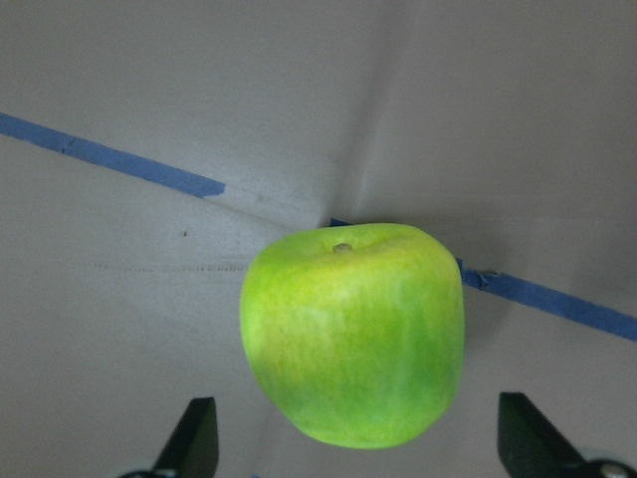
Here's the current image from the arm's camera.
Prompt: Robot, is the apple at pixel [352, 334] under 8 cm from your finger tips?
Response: yes

